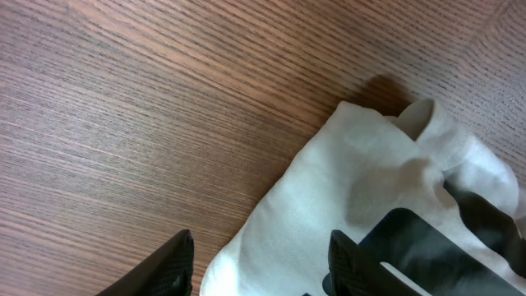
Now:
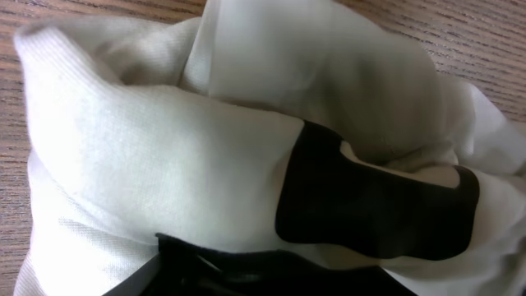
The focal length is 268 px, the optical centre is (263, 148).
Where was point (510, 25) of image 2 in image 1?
out of view
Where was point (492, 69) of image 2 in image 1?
out of view
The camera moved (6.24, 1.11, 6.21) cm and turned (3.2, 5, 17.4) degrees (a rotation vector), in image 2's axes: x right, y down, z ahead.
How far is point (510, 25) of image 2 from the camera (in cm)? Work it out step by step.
In image 1: out of view, so can't triangulate
Depth ≈ 10.8 cm
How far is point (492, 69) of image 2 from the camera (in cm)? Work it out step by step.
In image 1: out of view, so can't triangulate
Depth ≈ 11.4 cm
